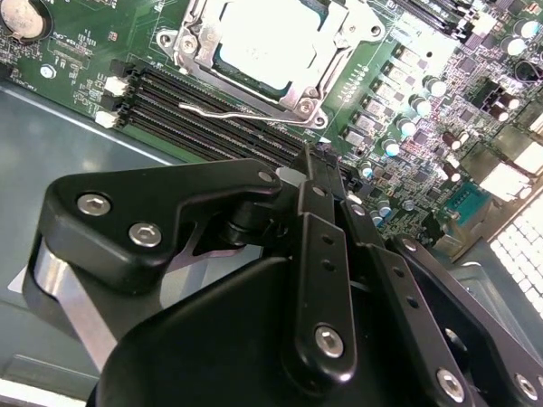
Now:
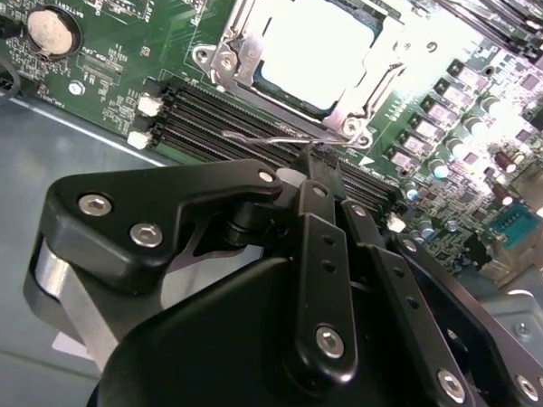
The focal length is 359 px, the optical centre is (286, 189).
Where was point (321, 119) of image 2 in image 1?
[278, 100]
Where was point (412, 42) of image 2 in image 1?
[356, 25]
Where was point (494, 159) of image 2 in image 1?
[442, 138]
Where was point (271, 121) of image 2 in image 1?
[232, 103]
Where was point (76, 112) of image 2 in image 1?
[47, 95]
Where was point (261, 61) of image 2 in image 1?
[220, 43]
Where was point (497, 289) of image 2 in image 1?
[452, 264]
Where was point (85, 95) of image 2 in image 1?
[56, 78]
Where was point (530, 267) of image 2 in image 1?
[479, 240]
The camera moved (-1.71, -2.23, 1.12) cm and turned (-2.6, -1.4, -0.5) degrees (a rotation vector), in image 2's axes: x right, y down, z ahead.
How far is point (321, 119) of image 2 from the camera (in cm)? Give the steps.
Same point in image 1: (278, 100)
Lens distortion: small
With the camera's turn undone = (278, 100) rotated by (2.6, 1.4, 0.5) degrees = (288, 82)
Parallax in y = 82 − 119 = -37 px
Pixels from centre = 82 − 189 = -107 px
Depth = (focal length × move down − pixels from centre × move ahead) / parallax = (359 × (-2.23) − (-107) × 1.12) / (-37) = (-800.57 − (-119.84)) / (-37) = -680.73 / (-37) = 18.4 cm
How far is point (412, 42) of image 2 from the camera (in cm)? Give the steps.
Same point in image 1: (356, 25)
Lens distortion: small
With the camera's turn undone = (356, 25) rotated by (2.6, 1.4, 0.5) degrees = (368, 5)
Parallax in x = 368 − 412 = -44 px
Pixels from centre = 368 − 286 = 82 px
Depth = (focal length × move right − pixels from centre × move ahead) / parallax = (359 × (-1.71) − 82 × 1.12) / (-44) = (-613.89 − 91.84) / (-44) = -705.73 / (-44) = 16.0 cm
